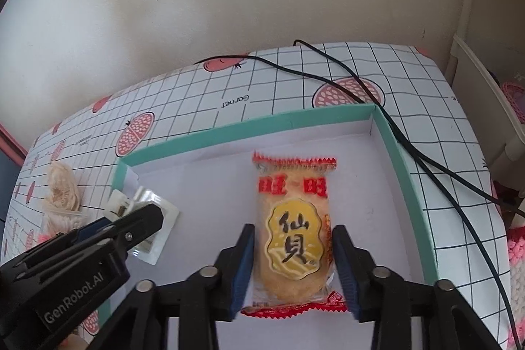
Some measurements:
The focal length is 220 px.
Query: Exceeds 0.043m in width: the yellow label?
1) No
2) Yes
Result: 1
